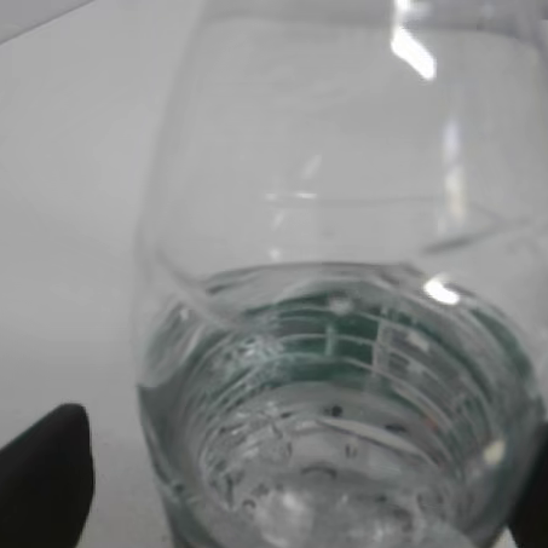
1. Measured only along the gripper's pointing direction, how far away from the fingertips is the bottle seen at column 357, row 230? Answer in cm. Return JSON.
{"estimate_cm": 17.3}
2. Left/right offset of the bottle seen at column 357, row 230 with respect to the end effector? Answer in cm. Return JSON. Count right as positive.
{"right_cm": 3.2}
